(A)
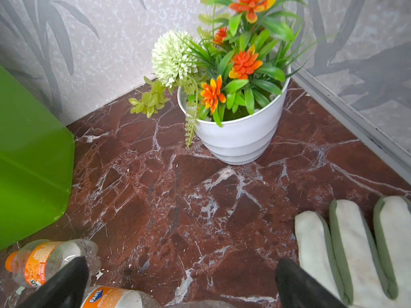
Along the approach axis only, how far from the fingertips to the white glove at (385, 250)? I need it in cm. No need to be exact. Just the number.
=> 6
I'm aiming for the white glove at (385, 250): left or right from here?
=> right
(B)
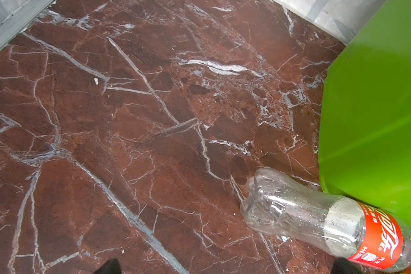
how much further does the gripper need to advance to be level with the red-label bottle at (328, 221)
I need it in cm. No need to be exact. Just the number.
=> 10
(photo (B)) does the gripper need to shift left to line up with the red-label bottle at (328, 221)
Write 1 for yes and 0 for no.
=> 0
